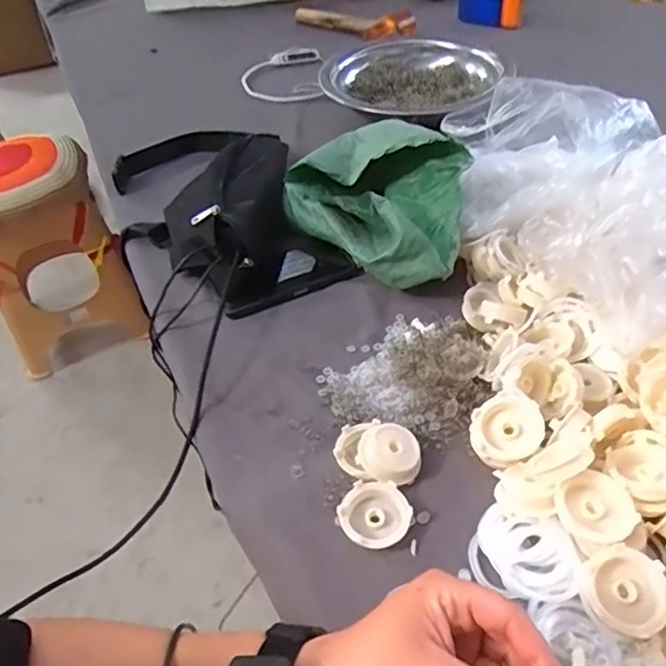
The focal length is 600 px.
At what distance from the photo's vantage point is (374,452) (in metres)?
0.49

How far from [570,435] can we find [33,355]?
55.92 inches

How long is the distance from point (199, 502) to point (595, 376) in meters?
0.95

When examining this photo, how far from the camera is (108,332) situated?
1.66 metres

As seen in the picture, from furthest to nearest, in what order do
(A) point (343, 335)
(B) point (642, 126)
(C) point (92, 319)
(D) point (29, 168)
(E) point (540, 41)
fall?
(C) point (92, 319), (D) point (29, 168), (E) point (540, 41), (B) point (642, 126), (A) point (343, 335)

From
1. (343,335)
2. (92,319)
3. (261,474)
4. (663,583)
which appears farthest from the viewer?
(92,319)

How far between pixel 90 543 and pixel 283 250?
0.86 m

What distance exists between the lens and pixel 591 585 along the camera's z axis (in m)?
0.40

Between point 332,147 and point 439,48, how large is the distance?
0.39 meters

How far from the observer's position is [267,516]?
50.9cm

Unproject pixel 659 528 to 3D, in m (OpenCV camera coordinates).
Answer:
(0.234, 0.139, 0.426)

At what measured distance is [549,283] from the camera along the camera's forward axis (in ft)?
1.93

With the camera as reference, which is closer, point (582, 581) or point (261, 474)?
point (582, 581)

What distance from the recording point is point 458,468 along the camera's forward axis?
49.9 cm

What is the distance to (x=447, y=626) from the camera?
0.29 metres

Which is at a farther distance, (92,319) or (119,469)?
(92,319)

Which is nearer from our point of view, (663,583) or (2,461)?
(663,583)

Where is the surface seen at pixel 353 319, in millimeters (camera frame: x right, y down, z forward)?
(23, -14, 656)

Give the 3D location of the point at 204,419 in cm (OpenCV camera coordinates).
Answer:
(-12.4, 8.3, 57.3)

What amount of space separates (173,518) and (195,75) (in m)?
0.94

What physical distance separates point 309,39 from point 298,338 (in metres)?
0.96

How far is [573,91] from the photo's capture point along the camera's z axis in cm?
73.4

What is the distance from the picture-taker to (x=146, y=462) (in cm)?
131.2
